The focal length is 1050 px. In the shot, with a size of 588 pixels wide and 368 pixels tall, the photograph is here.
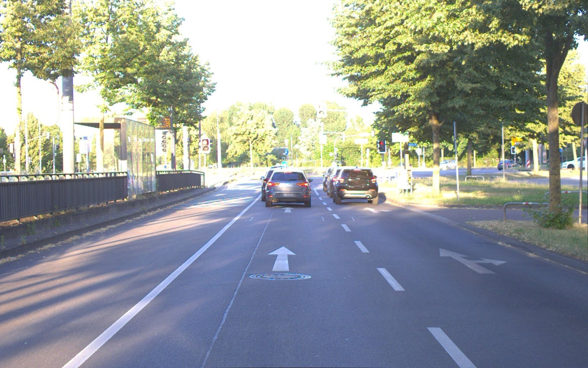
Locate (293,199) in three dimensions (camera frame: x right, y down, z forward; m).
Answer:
(0.07, 0.70, 39.11)

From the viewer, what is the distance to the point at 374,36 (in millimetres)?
42114

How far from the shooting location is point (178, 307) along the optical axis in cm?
1146

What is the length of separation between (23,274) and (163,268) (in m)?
2.11

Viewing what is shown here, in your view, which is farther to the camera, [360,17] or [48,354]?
[360,17]

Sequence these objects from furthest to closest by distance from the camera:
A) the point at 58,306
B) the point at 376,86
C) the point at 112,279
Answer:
the point at 376,86
the point at 112,279
the point at 58,306

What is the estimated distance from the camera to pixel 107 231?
81.9 ft

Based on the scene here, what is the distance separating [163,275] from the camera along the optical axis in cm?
1491

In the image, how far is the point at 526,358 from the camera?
8537 mm

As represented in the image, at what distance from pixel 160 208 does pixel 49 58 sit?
12.6m

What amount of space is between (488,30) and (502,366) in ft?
46.0

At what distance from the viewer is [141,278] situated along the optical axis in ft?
47.3

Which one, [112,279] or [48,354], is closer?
[48,354]

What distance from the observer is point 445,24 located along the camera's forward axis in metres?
21.8

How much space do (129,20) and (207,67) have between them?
11.5 m

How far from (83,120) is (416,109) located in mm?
18650

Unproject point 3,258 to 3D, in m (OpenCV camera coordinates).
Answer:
(-4.57, 1.22, 16.64)

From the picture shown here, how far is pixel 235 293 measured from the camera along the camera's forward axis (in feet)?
42.0

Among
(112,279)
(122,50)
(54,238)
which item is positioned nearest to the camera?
(112,279)

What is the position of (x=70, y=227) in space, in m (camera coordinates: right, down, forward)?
(-5.03, 1.06, 23.81)

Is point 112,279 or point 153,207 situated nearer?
point 112,279

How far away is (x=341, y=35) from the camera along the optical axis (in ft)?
133

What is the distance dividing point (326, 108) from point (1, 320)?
60.5 metres
